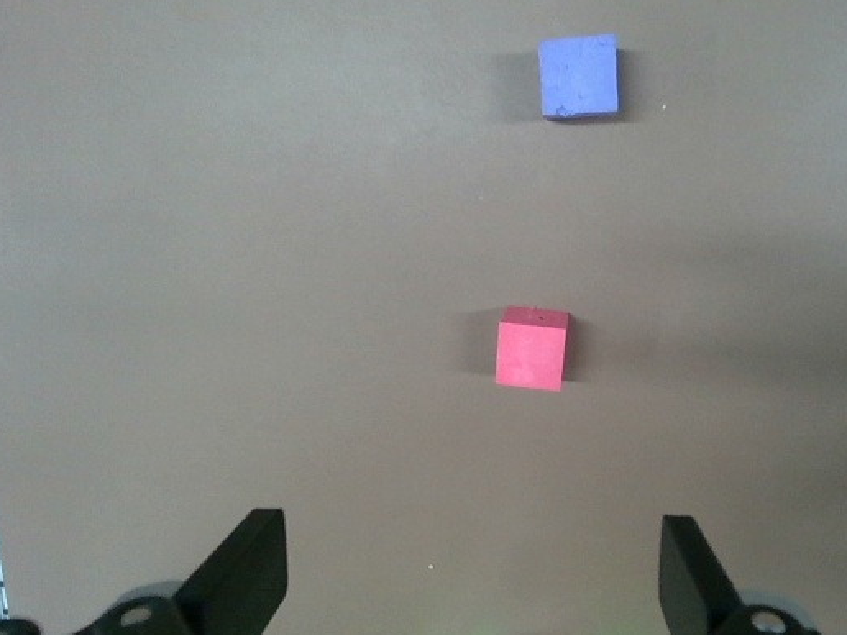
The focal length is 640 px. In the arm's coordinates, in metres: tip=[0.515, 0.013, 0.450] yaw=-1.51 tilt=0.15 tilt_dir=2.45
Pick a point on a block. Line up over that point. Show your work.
Block: pixel (580, 66)
Spot straight below the gripper: (551, 282)
Offset right in the image ~ 0.026 m
Offset up in the image ~ 0.184 m
Image right, in the arm's axes = (cos(yaw), sin(yaw)) = (cos(-1.51), sin(-1.51)) = (0.061, -0.998)
Image up, in the arm's axes = (-sin(yaw), cos(yaw)) = (0.998, 0.061)
Move = offset right * image right + offset up * image up = 0.026 * (0.061, -0.998) + 0.184 * (0.998, 0.061) = (0.185, -0.015) m
Goal = tip + move = (0.515, 0.013) + (0.185, -0.015) = (0.700, -0.002) m
Distance to move = sqrt(0.185**2 + (-0.015)**2) = 0.186 m
Lined up before moving (within 0.02 m)? 0.186 >= 0.02, so no
